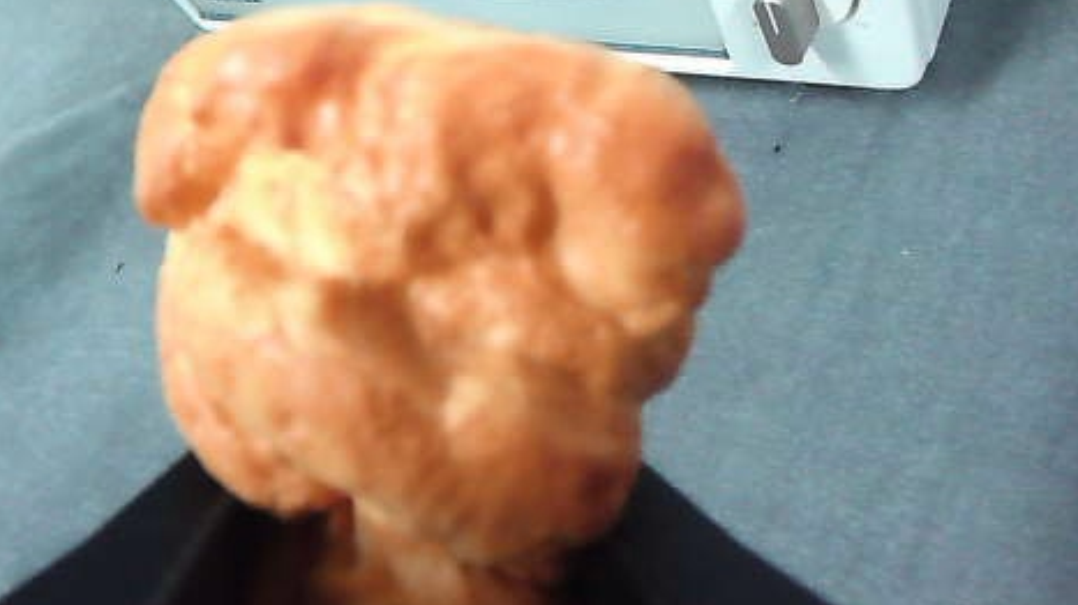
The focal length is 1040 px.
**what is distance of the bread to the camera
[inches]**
3.1 inches

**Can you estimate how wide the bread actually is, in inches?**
1.8 inches

